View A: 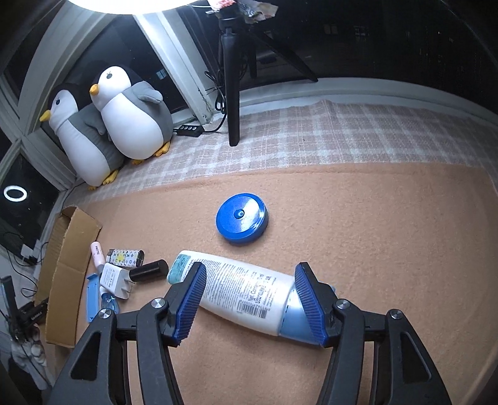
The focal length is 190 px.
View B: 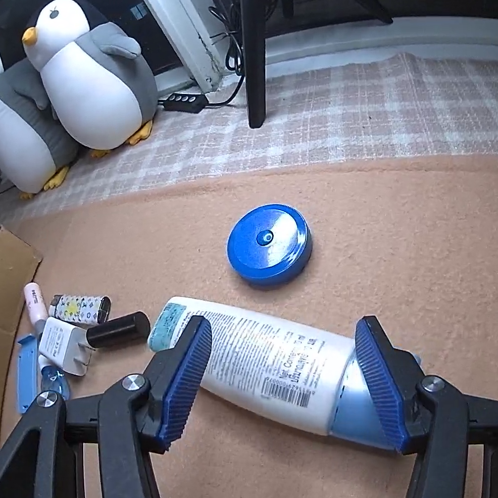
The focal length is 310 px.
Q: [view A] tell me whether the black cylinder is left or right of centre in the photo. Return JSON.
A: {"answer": "left"}
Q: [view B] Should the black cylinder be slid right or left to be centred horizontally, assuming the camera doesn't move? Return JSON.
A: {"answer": "right"}
